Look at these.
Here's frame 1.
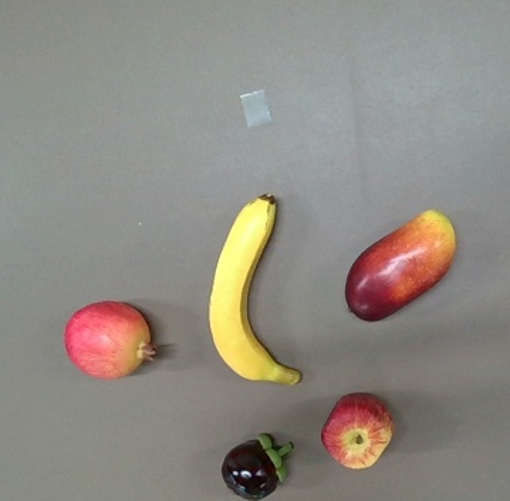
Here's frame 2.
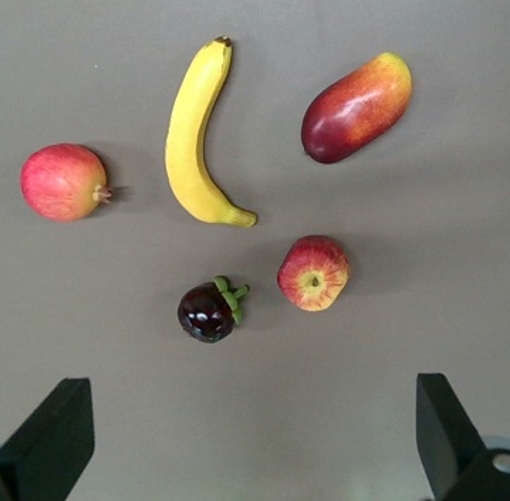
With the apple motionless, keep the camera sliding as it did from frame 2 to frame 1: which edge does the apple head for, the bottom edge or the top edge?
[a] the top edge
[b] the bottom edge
b
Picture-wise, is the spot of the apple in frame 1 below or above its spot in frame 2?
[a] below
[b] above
a
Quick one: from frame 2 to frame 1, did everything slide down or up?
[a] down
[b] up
a
